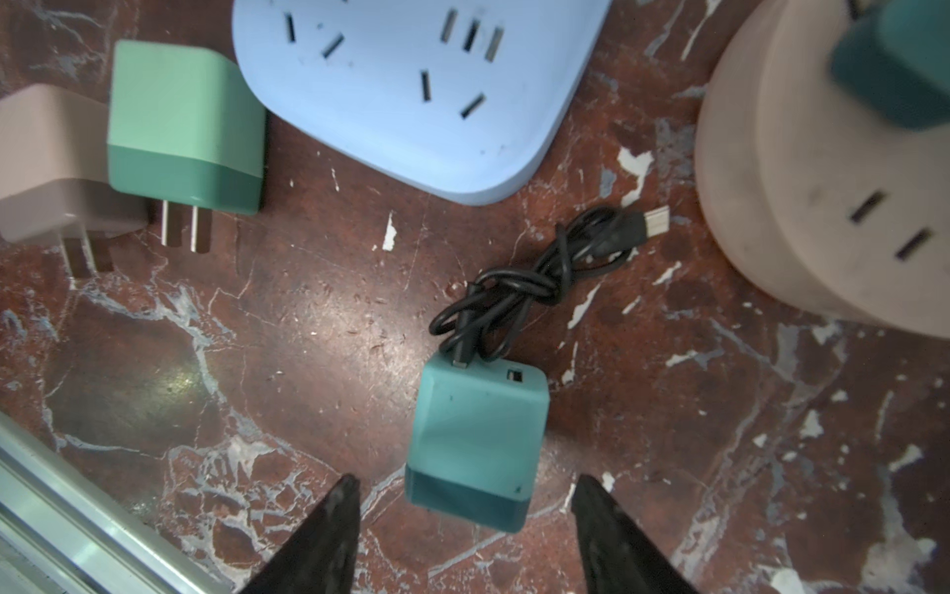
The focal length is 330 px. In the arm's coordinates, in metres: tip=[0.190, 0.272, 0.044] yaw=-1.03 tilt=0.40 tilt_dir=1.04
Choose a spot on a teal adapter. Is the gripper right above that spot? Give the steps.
Teal adapter: pixel (480, 405)
Spot straight below the gripper: (464, 471)
Offset right in the image ≈ 0.005 m
Offset up in the image ≈ 0.020 m
Image right, in the arm's axes = (cos(yaw), sin(yaw)) = (cos(-1.03), sin(-1.03)) = (0.515, -0.857)
Image up, in the arm's axes = (-sin(yaw), cos(yaw)) = (0.857, 0.515)
Move = offset right × image right + offset up × image up = 0.005 × (0.515, -0.857) + 0.020 × (0.857, 0.515) = (0.020, 0.006) m
New position = tip + move = (0.190, 0.272) + (0.020, 0.006) = (0.210, 0.278) m
Length of the move = √(0.020² + 0.006²) = 0.021 m
Lined up (within 0.02 m)? 0.021 ≥ 0.02, so no
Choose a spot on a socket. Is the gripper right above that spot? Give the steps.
Socket: pixel (433, 87)
Spot straight below the gripper: (464, 471)
Offset right in the image ≈ -0.007 m
Offset up in the image ≈ 0.102 m
Image right, in the arm's axes = (cos(yaw), sin(yaw)) = (cos(-1.03), sin(-1.03)) = (0.515, -0.857)
Image up, in the arm's axes = (-sin(yaw), cos(yaw)) = (0.857, 0.515)
Move = offset right × image right + offset up × image up = -0.007 × (0.515, -0.857) + 0.102 × (0.857, 0.515) = (0.084, 0.059) m
New position = tip + move = (0.190, 0.272) + (0.084, 0.059) = (0.274, 0.331) m
Length of the move = √(0.084² + 0.059²) = 0.103 m
Lined up (within 0.02 m)? 0.103 ≥ 0.02, so no
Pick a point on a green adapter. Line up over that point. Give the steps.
Green adapter: pixel (186, 112)
Spot straight below the gripper: (464, 471)
Offset right in the image ≈ -0.088 m
Offset up in the image ≈ 0.104 m
Image right, in the arm's axes = (cos(yaw), sin(yaw)) = (cos(-1.03), sin(-1.03)) = (0.515, -0.857)
Image up, in the arm's axes = (-sin(yaw), cos(yaw)) = (0.857, 0.515)
Move = offset right × image right + offset up × image up = -0.088 × (0.515, -0.857) + 0.104 × (0.857, 0.515) = (0.044, 0.129) m
New position = tip + move = (0.190, 0.272) + (0.044, 0.129) = (0.234, 0.401) m
Length of the move = √(0.044² + 0.129²) = 0.136 m
Lined up already (within 0.02 m)? 0.136 ≥ 0.02, so no
